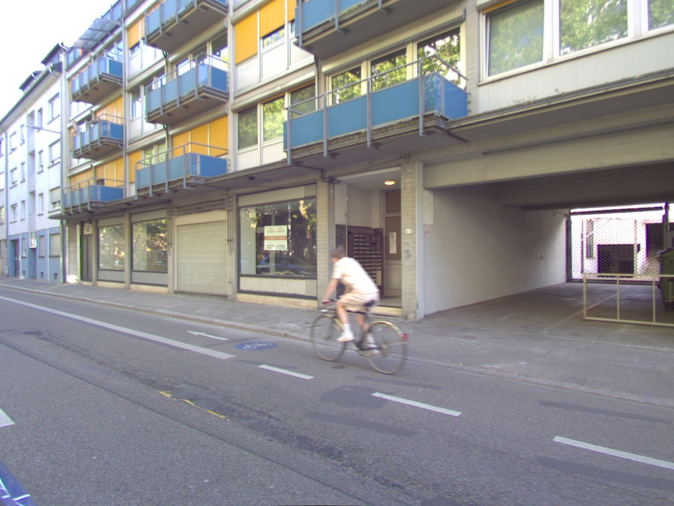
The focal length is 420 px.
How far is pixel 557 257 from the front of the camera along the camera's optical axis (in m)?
18.2

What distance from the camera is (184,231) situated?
15.5 m

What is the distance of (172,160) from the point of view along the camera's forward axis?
1305 cm

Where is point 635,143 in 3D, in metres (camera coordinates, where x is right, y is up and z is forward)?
(4.90, 1.76, 7.11)

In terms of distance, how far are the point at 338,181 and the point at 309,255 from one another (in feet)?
37.2

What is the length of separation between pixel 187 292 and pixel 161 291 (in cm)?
199

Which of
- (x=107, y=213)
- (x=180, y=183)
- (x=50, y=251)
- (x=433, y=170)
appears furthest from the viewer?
(x=50, y=251)

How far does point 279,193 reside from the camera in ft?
39.6

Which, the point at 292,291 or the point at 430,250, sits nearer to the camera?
the point at 430,250

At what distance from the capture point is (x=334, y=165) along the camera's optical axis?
33.8ft

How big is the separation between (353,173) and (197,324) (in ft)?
17.2

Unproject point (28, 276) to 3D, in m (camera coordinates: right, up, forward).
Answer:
(-22.50, -1.68, 29.78)

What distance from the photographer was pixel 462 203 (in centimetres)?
1110

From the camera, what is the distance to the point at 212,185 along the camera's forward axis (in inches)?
500

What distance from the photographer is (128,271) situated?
18560 millimetres

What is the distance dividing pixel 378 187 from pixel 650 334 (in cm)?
715

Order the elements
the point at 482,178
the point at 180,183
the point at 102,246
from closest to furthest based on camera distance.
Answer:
the point at 482,178 < the point at 180,183 < the point at 102,246

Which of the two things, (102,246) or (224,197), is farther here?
(102,246)

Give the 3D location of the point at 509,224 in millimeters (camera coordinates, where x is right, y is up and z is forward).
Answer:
(5577, 911, 13797)

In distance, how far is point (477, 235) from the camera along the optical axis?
463 inches

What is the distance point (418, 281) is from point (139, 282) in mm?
13664

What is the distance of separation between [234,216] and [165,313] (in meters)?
3.59

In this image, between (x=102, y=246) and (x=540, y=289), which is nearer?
(x=540, y=289)
